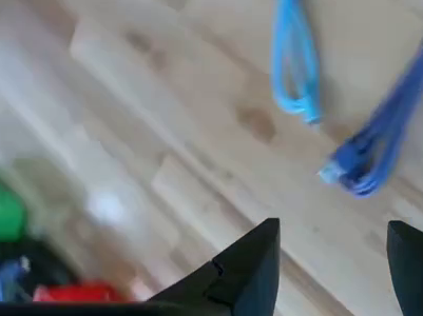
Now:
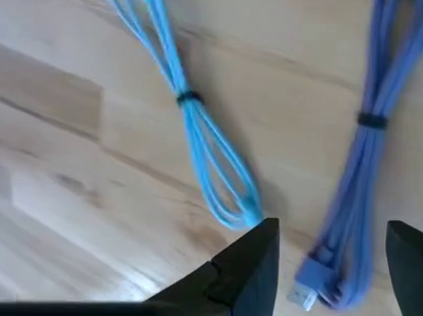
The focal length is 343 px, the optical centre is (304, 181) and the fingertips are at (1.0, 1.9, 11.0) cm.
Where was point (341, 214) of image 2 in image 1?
[383, 119]
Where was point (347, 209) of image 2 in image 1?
[389, 116]
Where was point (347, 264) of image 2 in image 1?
[374, 161]
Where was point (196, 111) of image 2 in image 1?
[288, 4]
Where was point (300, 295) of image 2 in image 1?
[329, 170]
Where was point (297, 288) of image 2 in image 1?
[329, 165]
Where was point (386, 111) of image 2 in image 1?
out of view
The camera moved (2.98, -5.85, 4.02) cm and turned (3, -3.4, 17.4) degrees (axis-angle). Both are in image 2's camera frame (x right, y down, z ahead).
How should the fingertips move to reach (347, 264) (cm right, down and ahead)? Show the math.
Match in image 1: (374, 161)
Lens distortion: small
Without the rotation = (374, 161) rotated by (-3, 3.4, -17.4) degrees = (388, 155)
Shift in y = 155 - 264 = -109 px
Pixels from centre = 155 - 181 = -26 px
Depth = (focal length * move down - pixels from centre * move ahead) / shift = (343 * (-5.85) - (-26) * 4.02) / (-109) = (-2006.55 - (-104.52)) / (-109) = -1902.03 / (-109) = 17.4 cm
Right of the camera = (x - centre x) * depth / focal length = (347 - 304) * 17.4 / 343 = 2.2 cm
Down from the camera = (y - centre y) * depth / focal length = (264 - 181) * 17.4 / 343 = 4.2 cm
From the fingertips = (right, down, depth) - fingertips = (2.2, 4.2, 17.4) - (1.0, 1.9, 11.0) = (1.2, 2.3, 6.4) cm
Between the fingers? no
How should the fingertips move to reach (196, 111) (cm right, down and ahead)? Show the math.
Match in image 1: (288, 4)
Lens distortion: small
Without the rotation = (288, 4) rotated by (-3, 3.4, -17.4) degrees = (260, 36)
Shift in y = 36 - 111 = -75 px
Pixels from centre = 36 - 181 = -145 px
Depth = (focal length * move down - pixels from centre * move ahead) / shift = (343 * (-5.85) - (-145) * 4.02) / (-75) = (-2006.55 - (-582.9)) / (-75) = -1423.65 / (-75) = 19.0 cm
Right of the camera = (x - centre x) * depth / focal length = (196 - 304) * 19.0 / 343 = -6.0 cm
Down from the camera = (y - centre y) * depth / focal length = (111 - 181) * 19.0 / 343 = -3.9 cm
From the fingertips = (right, down, depth) - fingertips = (-6.0, -3.9, 19.0) - (1.0, 1.9, 11.0) = (-7.0, -5.8, 8.0) cm
Between the fingers? no
